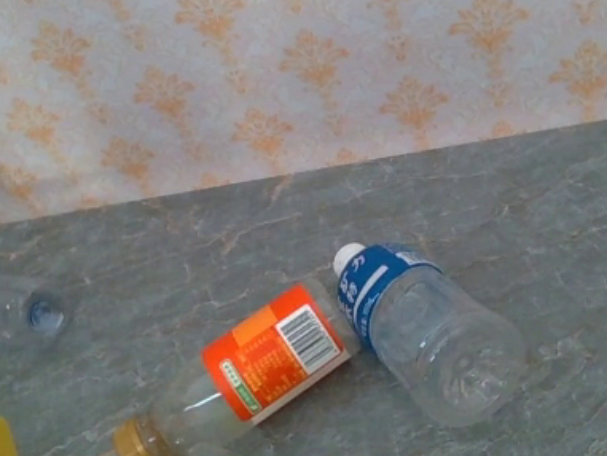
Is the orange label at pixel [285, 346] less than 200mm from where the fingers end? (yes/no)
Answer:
no
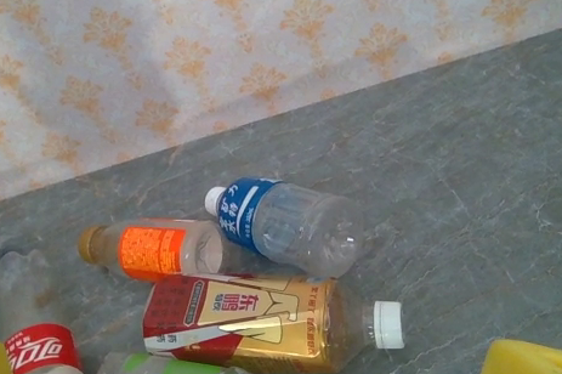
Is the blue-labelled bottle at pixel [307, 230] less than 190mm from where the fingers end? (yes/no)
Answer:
no
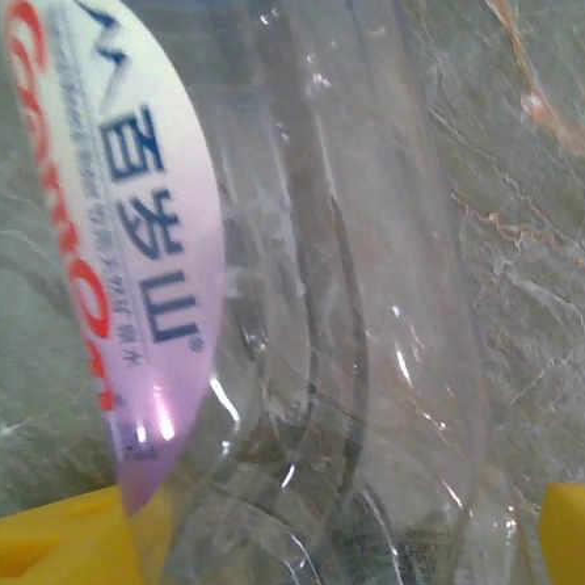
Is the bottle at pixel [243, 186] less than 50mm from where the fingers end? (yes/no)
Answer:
no
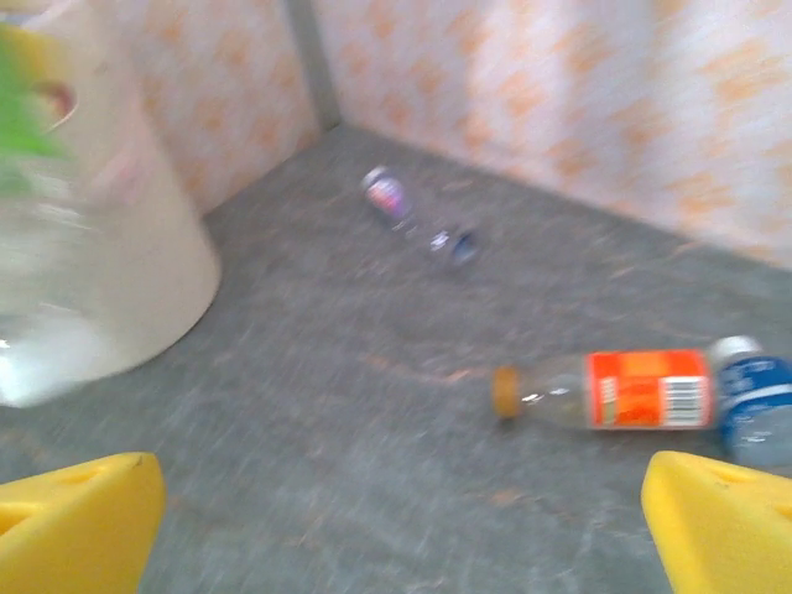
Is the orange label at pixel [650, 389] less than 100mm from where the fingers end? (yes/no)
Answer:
no
